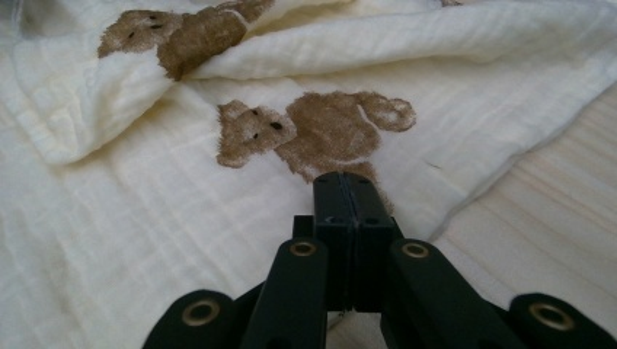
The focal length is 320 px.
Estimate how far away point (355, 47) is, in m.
0.131
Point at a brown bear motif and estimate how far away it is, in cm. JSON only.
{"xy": [325, 138], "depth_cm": 12.7}
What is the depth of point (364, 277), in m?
0.074
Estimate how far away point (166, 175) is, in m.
0.123
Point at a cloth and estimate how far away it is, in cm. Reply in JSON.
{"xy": [140, 224], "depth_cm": 11.5}
